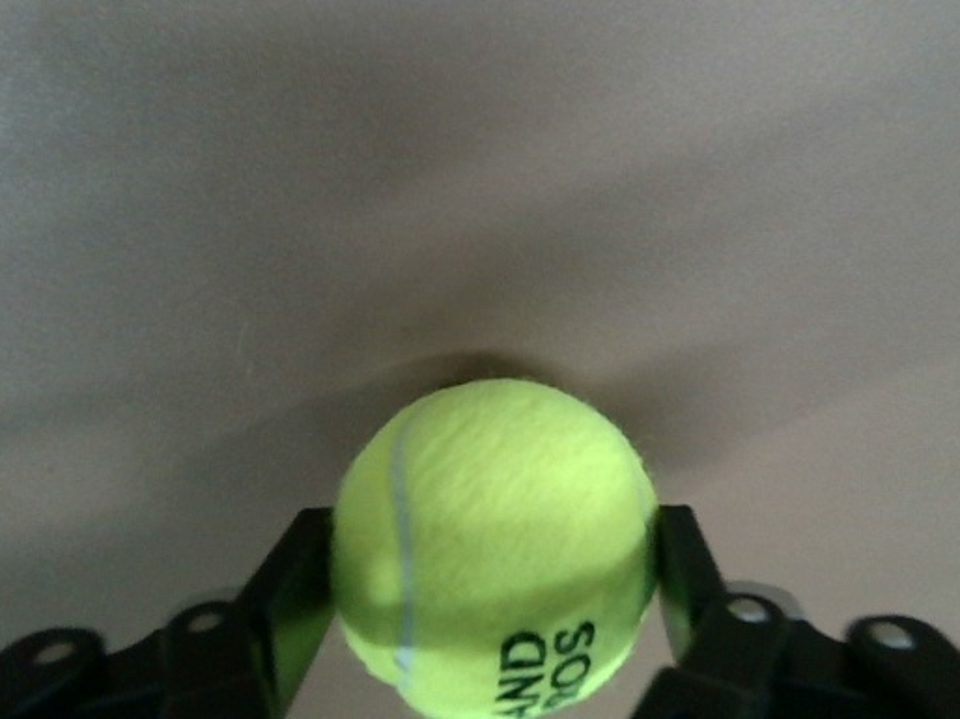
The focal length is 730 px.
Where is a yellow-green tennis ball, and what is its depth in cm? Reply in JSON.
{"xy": [495, 574], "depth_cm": 12.1}
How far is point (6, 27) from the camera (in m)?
0.128
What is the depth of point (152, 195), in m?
0.143
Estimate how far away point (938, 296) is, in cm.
18.0
